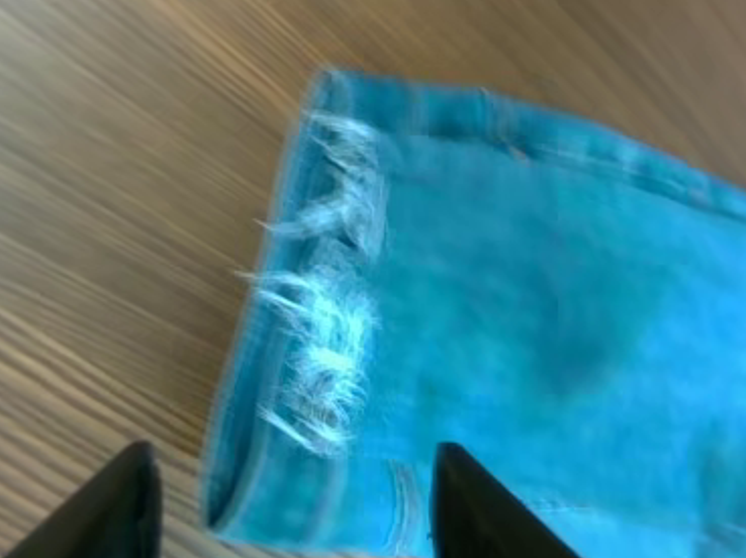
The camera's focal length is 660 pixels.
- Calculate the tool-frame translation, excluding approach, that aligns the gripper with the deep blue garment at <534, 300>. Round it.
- 12 cm right, 10 cm down
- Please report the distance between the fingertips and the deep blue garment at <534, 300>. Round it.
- roughly 26 cm
